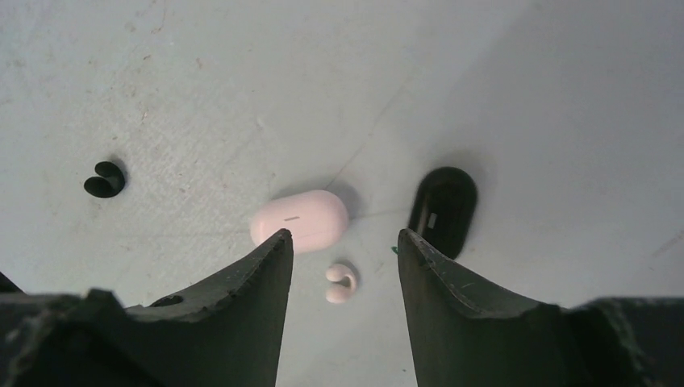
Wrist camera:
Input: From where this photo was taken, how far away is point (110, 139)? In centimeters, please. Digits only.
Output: 24.9
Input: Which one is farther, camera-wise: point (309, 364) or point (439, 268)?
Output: point (309, 364)
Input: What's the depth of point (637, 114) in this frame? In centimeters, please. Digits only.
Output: 21.6
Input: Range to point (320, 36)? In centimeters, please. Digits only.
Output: 22.2
